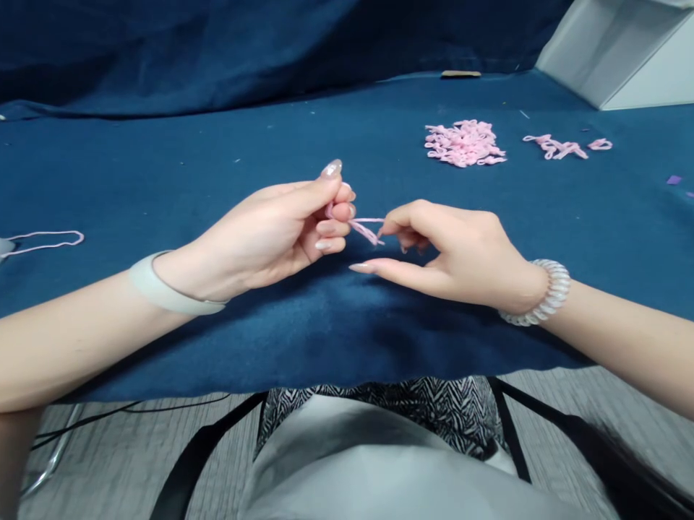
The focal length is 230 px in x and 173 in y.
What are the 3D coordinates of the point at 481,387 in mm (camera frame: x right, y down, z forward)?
(220, 276, 364)

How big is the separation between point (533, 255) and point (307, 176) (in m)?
0.306

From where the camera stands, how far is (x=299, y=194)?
13.2 centimetres

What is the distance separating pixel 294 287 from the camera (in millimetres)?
225

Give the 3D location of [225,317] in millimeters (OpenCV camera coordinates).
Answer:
(-111, 71, 214)

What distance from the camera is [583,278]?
0.215 metres

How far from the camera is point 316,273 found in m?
0.230

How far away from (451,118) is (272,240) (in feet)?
1.453

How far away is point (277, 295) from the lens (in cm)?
22.1

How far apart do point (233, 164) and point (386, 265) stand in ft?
1.094

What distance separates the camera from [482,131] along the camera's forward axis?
1.088 feet

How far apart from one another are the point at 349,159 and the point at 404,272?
278 mm

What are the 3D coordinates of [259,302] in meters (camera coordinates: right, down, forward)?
(-0.083, 0.053, 0.219)

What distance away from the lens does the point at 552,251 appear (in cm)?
23.1

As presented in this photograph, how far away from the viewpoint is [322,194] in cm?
13.6

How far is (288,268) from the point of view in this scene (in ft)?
0.530

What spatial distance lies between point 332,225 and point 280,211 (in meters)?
0.033
